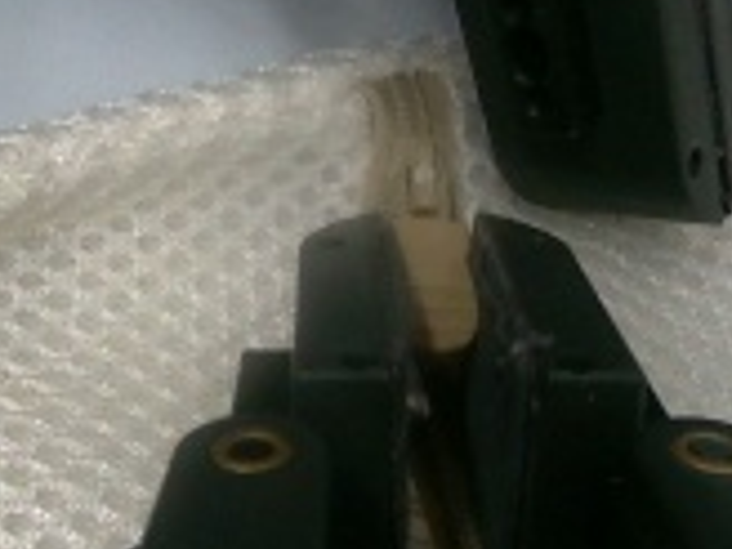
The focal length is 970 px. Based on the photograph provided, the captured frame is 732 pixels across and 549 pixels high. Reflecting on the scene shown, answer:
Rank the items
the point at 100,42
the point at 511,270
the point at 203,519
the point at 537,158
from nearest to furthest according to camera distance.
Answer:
the point at 203,519, the point at 511,270, the point at 537,158, the point at 100,42

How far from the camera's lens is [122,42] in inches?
5.25

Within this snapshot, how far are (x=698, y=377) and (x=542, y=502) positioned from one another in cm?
5.2

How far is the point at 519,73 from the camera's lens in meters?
0.113

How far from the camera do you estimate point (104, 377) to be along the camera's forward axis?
0.113 m

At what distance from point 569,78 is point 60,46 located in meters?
0.070

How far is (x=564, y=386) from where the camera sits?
0.070 m

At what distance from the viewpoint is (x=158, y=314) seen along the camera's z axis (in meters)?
0.116

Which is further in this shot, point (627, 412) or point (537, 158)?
point (537, 158)

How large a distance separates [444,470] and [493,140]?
37mm

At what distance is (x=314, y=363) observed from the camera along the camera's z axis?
0.242 feet

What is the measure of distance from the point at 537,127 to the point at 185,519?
0.220 feet

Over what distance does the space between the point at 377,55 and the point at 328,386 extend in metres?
0.058

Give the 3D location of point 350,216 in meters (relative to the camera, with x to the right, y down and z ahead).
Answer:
(-0.002, -0.007, 0.109)

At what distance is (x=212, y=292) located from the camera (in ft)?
0.386

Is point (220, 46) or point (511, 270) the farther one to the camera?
point (220, 46)

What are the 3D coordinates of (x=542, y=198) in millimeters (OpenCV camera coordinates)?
(20, -9, 111)

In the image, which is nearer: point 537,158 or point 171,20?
point 537,158

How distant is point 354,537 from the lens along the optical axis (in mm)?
73

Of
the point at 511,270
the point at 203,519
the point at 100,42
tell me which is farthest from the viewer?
the point at 100,42

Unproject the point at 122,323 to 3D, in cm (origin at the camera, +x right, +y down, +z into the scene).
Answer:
(-2.9, 0.6, 11.5)

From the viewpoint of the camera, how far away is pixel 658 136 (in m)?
0.108
